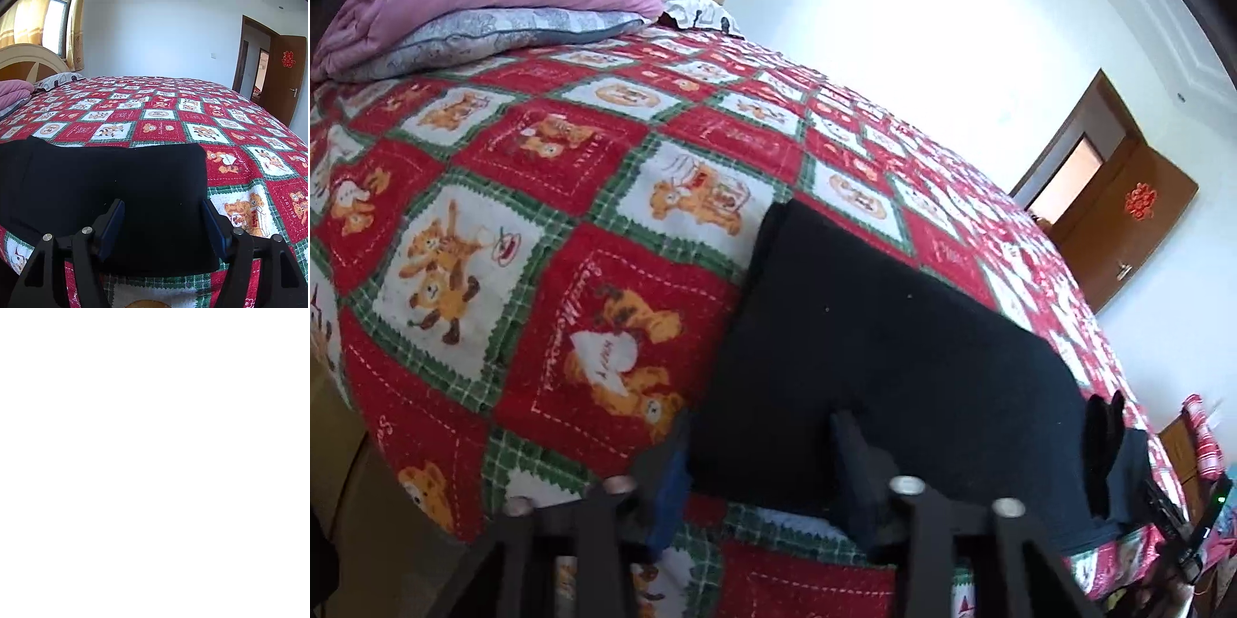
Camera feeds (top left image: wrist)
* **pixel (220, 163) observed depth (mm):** 193
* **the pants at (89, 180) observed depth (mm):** 137
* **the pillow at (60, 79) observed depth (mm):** 970
